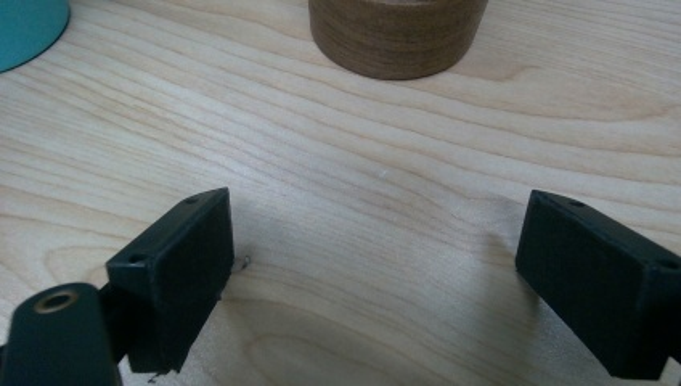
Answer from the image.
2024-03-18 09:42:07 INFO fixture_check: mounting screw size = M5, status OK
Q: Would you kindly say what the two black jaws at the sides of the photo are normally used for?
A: Grasping objects
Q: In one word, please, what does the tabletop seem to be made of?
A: Wood
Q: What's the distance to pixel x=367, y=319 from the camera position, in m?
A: 0.094 m from the camera.
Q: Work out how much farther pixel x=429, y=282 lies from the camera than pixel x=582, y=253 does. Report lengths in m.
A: About 0.028 m further away.
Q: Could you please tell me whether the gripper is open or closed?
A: It is open
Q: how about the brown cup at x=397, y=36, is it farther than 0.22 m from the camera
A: No.
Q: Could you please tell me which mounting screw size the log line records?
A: M5
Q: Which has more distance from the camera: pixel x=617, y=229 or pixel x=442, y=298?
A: Pixel x=442, y=298 is the farther one.
